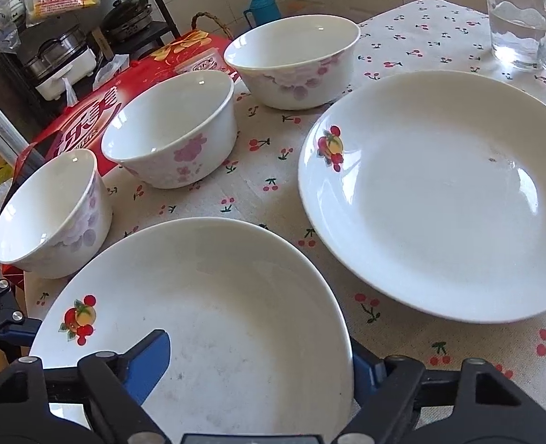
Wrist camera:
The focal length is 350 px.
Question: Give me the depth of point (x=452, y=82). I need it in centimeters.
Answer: approximately 21.4 centimeters

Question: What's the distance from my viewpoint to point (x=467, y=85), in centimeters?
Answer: approximately 20.9 centimeters

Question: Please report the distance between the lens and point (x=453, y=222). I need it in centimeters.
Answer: approximately 18.6 centimeters

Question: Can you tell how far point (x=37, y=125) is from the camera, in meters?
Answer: approximately 1.053 meters

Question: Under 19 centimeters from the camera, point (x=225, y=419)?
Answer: yes

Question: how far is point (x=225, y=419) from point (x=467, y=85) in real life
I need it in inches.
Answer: approximately 9.8 inches

